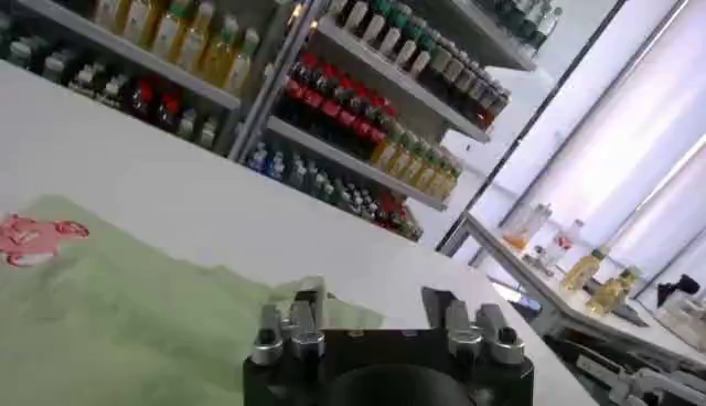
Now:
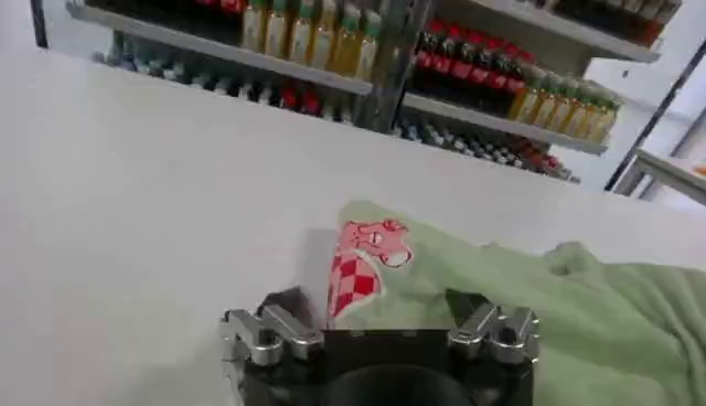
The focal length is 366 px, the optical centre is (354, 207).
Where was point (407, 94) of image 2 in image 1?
[275, 119]
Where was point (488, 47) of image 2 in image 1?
[357, 95]
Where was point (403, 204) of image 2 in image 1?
[160, 214]
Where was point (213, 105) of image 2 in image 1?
out of view
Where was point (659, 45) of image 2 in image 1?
[490, 131]
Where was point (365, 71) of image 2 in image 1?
[235, 85]
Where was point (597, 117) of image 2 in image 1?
[442, 179]
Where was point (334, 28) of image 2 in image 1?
[208, 34]
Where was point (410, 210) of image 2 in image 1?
[166, 221]
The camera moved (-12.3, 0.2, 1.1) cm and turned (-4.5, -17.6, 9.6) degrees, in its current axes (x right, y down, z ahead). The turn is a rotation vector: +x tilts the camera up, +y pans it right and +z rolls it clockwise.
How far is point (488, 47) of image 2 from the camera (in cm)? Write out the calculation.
Match in image 1: (357, 95)
Lens distortion: small
Without the rotation = (357, 95) rotated by (4.5, 17.6, -9.6) degrees = (451, 48)
Disparity in x = 451 - 488 = -37 px
Pixels from centre = 451 - 354 = 97 px
Depth = (focal length * move right - pixels from centre * move ahead) / disparity = (366 * (-12.3) - 97 * 1.1) / (-37) = (-4501.8 - 106.7) / (-37) = -4608.5 / (-37) = 124.6 cm
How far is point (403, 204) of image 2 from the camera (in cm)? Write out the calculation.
Match in image 1: (160, 214)
Lens distortion: small
Without the rotation = (160, 214) rotated by (4.5, 17.6, -9.6) degrees = (288, 206)
Disparity in x = 288 - 403 = -115 px
Pixels from centre = 288 - 354 = -66 px
Depth = (focal length * move right - pixels from centre * move ahead) / disparity = (366 * (-12.3) - (-66) * 1.1) / (-115) = (-4501.8 - (-72.6)) / (-115) = -4429.2 / (-115) = 38.5 cm
